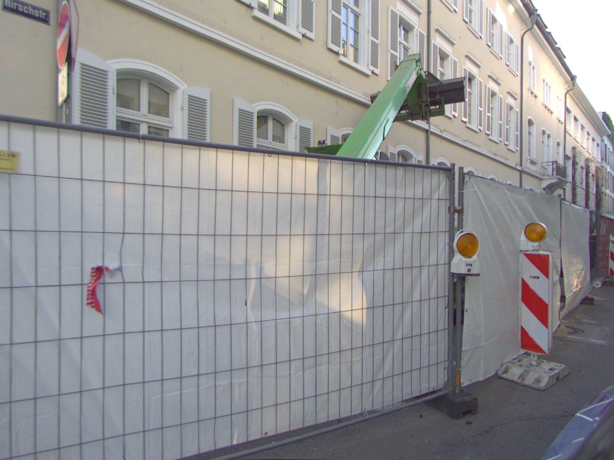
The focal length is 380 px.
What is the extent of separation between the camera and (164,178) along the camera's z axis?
6.88 ft

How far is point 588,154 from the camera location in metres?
39.5

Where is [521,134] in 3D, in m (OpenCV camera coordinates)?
(11.70, -5.03, 21.61)

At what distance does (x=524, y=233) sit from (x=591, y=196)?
44.5 m

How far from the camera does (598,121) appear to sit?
143 ft

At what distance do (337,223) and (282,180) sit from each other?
20.0 inches

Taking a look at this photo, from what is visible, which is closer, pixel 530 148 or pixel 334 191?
pixel 334 191

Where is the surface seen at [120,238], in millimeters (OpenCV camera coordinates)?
(-1028, 43, 2038)

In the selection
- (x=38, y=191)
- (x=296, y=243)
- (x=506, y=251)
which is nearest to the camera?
(x=38, y=191)

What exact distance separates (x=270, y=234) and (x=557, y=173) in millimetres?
28039

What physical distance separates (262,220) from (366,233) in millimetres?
829

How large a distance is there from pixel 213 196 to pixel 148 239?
1.45ft

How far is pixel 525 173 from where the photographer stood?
2221 cm

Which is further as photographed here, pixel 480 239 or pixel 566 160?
pixel 566 160

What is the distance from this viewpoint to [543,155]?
1004 inches

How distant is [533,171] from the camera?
2369 centimetres

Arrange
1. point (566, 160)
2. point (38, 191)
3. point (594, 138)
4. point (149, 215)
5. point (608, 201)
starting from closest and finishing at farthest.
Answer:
point (38, 191), point (149, 215), point (566, 160), point (594, 138), point (608, 201)

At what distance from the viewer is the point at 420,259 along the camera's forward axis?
122 inches

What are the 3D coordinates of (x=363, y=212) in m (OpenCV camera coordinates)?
(0.41, -0.12, 2.80)

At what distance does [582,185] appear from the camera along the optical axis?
121 ft

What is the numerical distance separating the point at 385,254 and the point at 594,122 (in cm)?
5064

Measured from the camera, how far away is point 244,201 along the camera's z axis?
2.37m

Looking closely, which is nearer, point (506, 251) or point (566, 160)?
point (506, 251)
